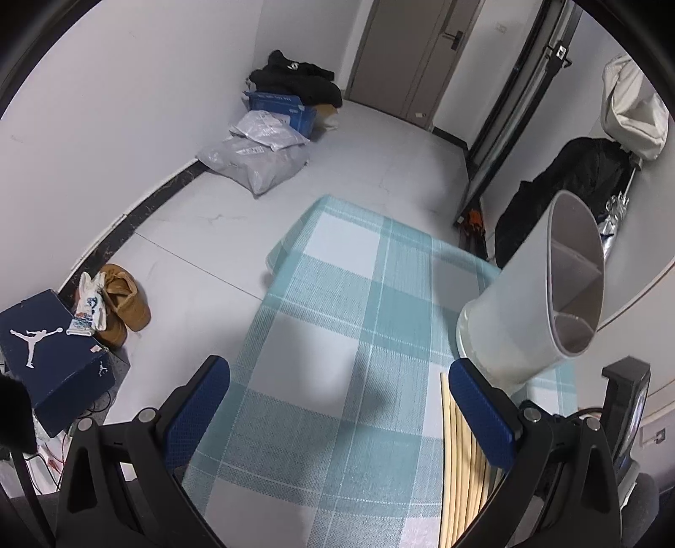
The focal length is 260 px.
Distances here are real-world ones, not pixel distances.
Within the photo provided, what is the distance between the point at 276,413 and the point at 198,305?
0.58 m

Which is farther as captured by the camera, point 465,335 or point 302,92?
point 302,92

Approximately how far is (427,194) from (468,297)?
44.26 inches

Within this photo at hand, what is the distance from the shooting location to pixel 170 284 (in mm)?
649

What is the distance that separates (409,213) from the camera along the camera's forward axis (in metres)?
1.09

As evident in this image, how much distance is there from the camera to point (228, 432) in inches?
5.93

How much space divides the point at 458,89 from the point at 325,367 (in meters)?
2.50

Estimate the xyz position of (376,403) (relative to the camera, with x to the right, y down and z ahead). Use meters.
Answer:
(0.032, 0.092, 0.192)

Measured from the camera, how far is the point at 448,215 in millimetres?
1176

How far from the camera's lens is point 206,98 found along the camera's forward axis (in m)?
0.71

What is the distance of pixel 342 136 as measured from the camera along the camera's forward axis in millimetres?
1427

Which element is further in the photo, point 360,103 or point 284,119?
point 360,103

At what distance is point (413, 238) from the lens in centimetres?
31.9

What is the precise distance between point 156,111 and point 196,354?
781mm

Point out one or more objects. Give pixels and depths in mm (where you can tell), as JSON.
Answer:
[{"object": "black coat", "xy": [568, 185]}, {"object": "blue crate", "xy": [282, 104], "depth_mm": 942}, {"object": "holder", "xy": [518, 312], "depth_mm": 161}, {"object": "dark blue shoe box", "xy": [45, 357]}]

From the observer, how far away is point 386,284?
264 millimetres

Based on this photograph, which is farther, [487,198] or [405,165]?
[405,165]

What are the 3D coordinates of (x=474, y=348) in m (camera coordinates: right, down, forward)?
(0.126, 0.056, 0.210)
